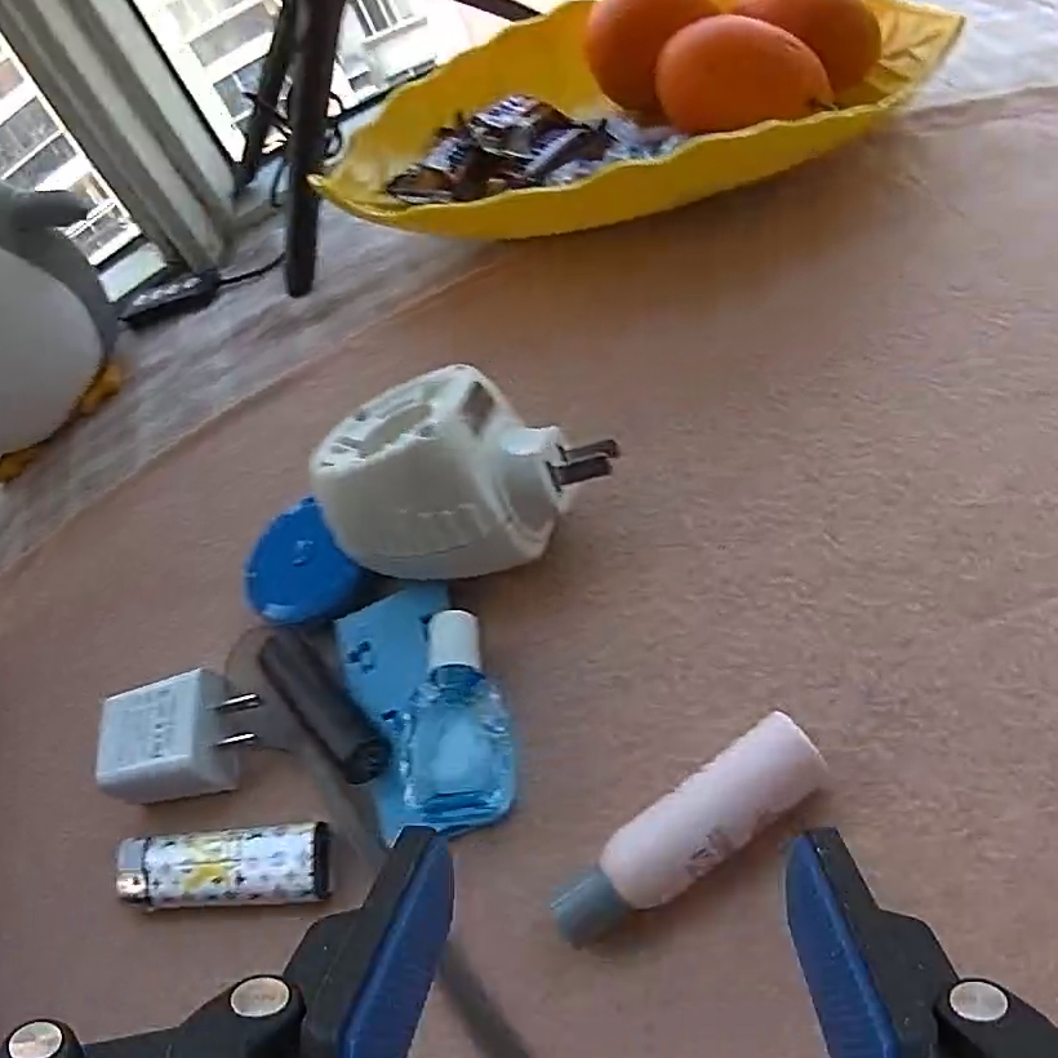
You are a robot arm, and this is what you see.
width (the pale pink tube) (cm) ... 2
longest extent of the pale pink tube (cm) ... 7
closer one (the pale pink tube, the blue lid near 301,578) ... pale pink tube
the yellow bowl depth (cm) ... 34
